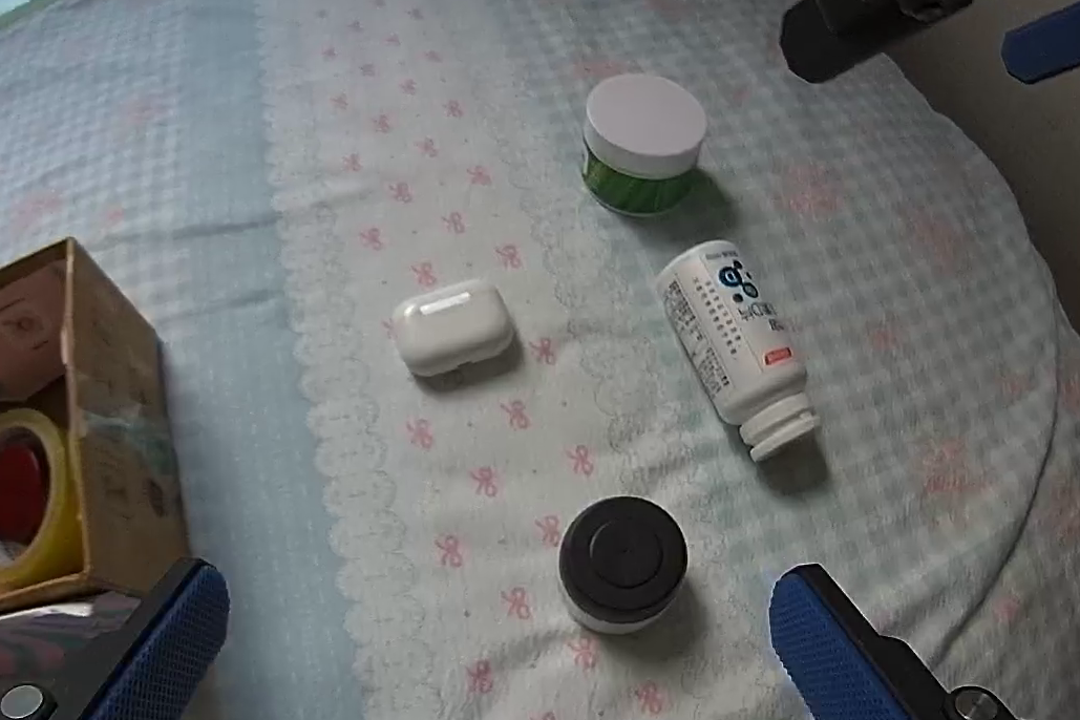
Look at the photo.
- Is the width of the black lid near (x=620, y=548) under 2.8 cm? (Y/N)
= N
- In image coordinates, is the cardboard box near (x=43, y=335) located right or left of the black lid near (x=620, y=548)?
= left
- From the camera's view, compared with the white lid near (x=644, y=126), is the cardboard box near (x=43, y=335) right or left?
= left
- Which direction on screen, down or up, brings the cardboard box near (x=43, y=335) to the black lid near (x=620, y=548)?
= down
